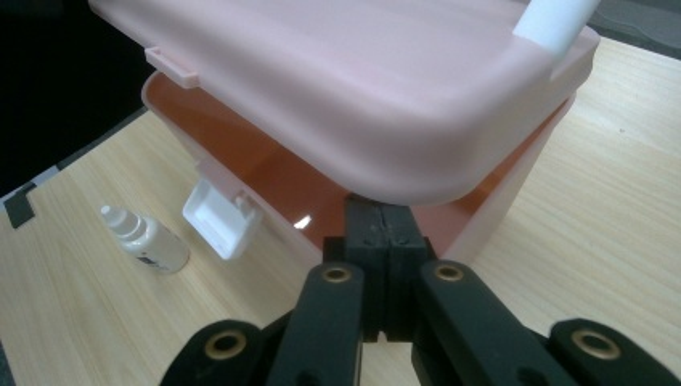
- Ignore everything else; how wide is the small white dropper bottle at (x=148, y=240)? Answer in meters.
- 0.027 m
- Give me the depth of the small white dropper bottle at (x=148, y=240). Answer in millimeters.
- 251 mm
